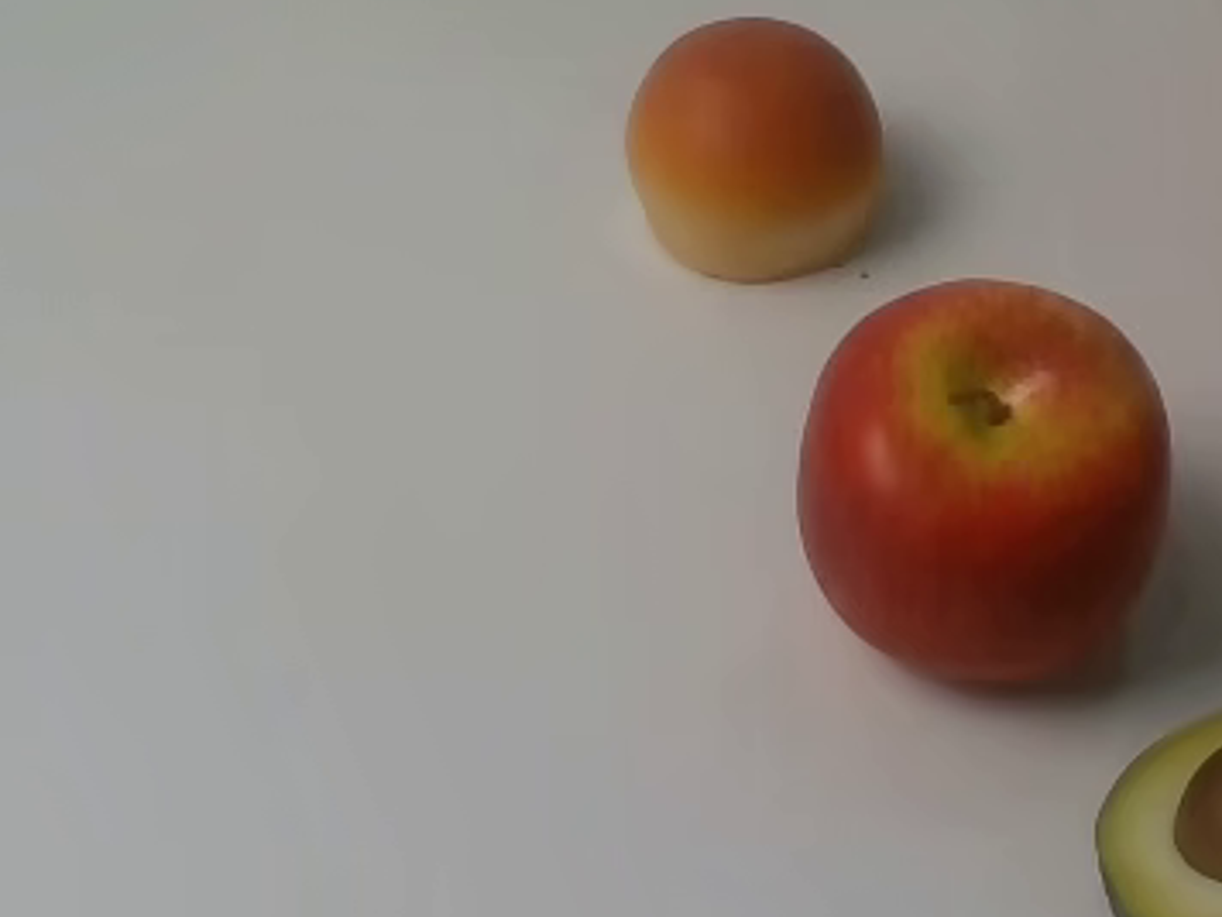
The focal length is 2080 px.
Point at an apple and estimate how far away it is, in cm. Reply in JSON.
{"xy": [986, 451], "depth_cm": 42.4}
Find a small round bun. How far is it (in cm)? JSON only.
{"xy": [756, 132], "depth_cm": 52.6}
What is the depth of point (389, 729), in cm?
46.9
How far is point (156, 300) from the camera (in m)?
0.559
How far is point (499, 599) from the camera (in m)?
0.492
